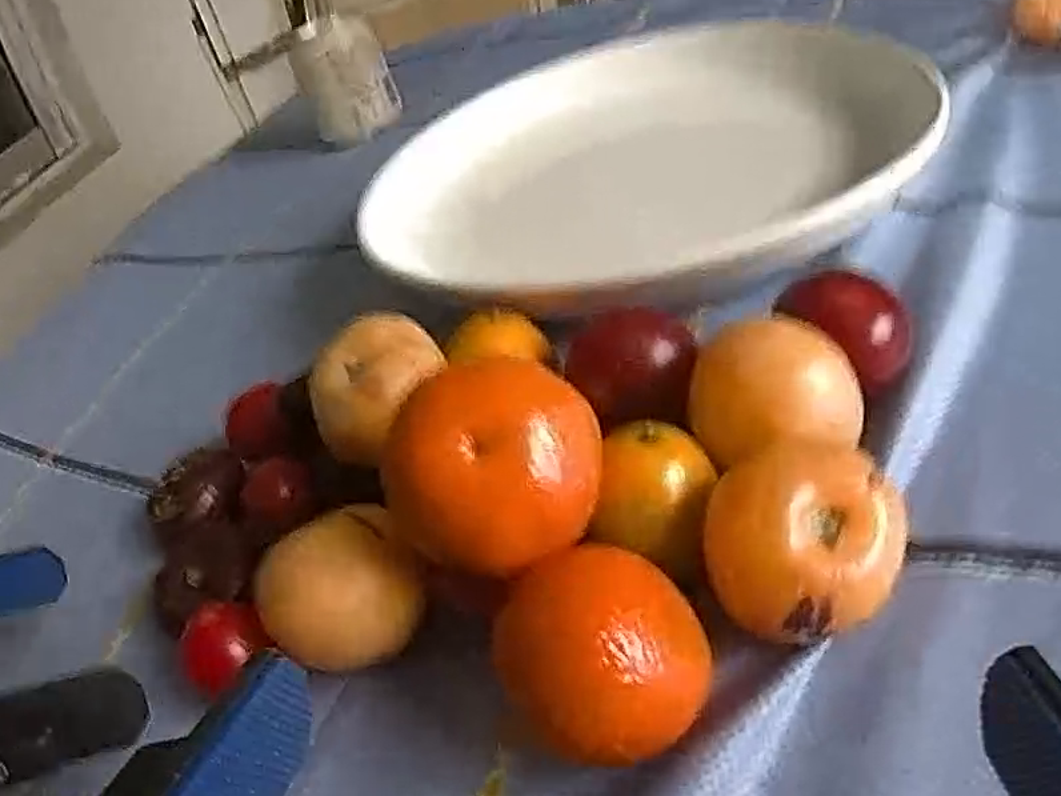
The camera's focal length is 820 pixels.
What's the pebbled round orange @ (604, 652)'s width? roughly 4.2 centimeters
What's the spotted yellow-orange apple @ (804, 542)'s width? roughly 4.4 centimeters
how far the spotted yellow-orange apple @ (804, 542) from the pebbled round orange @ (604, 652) roughly 4.7 centimeters
